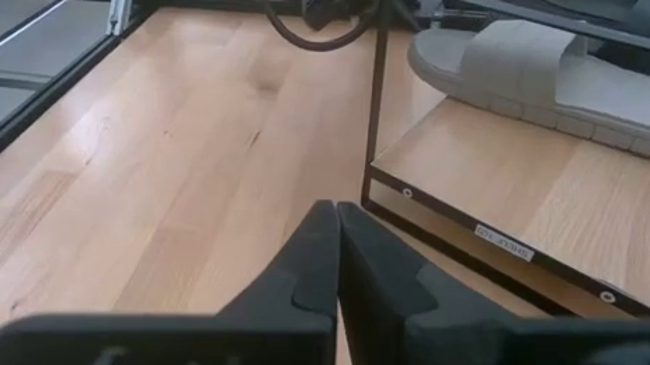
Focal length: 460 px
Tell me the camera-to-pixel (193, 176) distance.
approx. 38.7 centimetres
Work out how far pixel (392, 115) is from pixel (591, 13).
approx. 23.1 centimetres
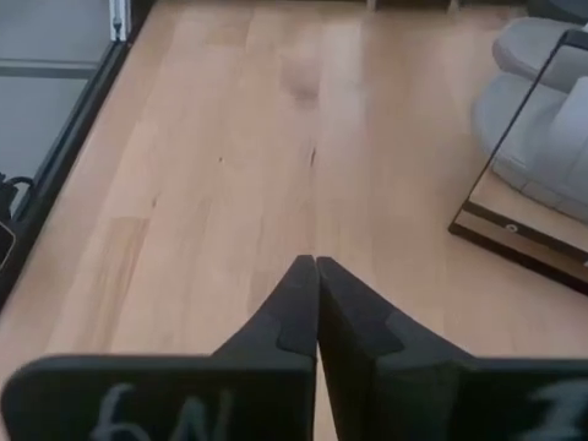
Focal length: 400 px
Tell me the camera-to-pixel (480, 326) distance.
approx. 29.0 centimetres
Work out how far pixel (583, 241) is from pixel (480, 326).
approx. 8.8 centimetres
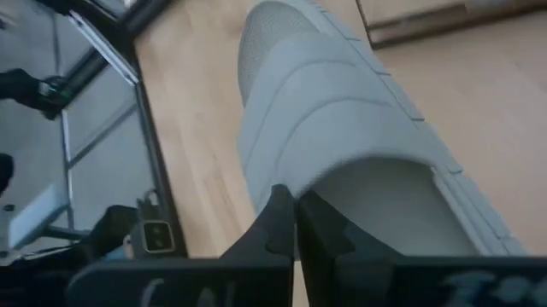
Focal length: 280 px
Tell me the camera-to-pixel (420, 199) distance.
approx. 11.3 centimetres
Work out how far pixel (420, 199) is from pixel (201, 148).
approx. 34.1 centimetres
